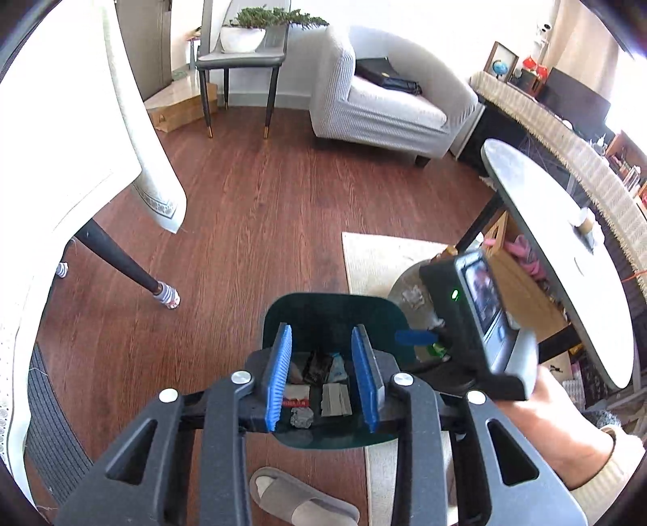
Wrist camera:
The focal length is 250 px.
What depth would a depth sensor at the camera report for the armchair at pixel (388, 105)?
Answer:
0.843 m
Quick one: depth of the point at (365, 257)?
Answer:
0.794 m
Give me the depth of the point at (387, 170).
Answer:
1.124 m
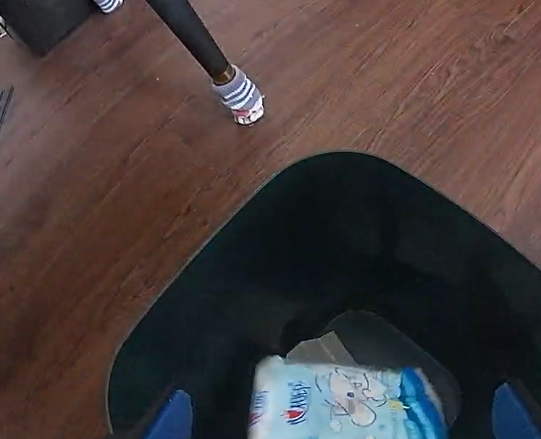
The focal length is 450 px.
What depth would a depth sensor at the camera report for the dark green plastic bin at pixel (357, 240)?
Answer:
0.341 m
Quick one: depth of the point at (56, 211)?
Answer:
0.667 m
Give me the depth of the point at (240, 17).
Answer:
0.772 m
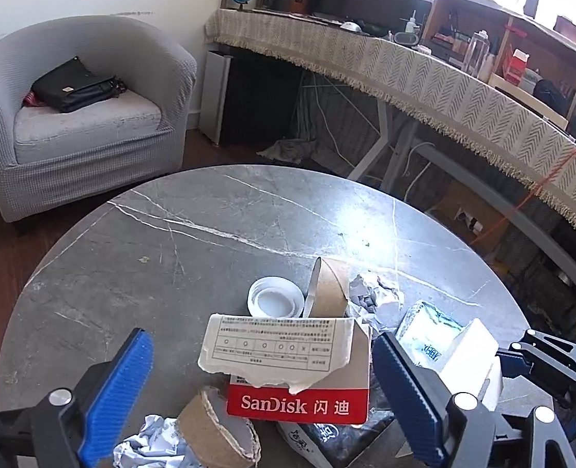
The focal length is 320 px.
What depth would a depth sensor at the camera report for the white lid at pixel (274, 297)?
Answer:
0.231 m
Quick one: depth of the dark pouch at pixel (333, 441)?
Answer:
0.138 m
Give me the depth of the point at (9, 379).
Answer:
0.124 m
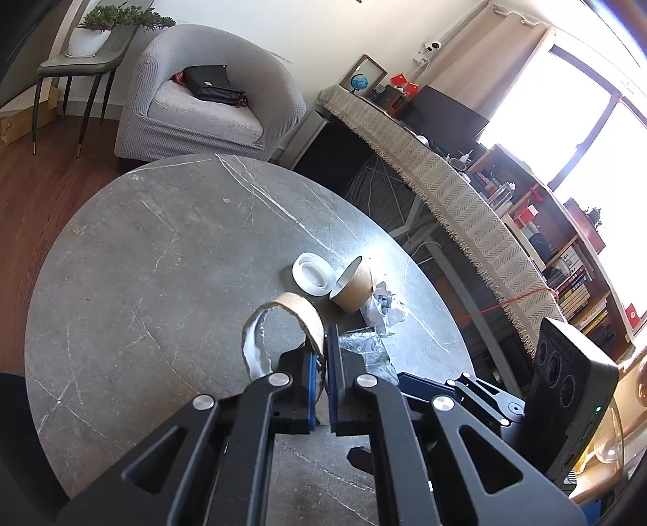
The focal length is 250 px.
What depth would a depth sensor at the camera report for the round grey marble table at pixel (162, 251)?
Answer:
0.144 m
Quick one: depth of the torn brown cardboard cup at pixel (283, 324)?
Answer:
0.172 m
Give me the depth of the point at (513, 367).
Answer:
0.795 m
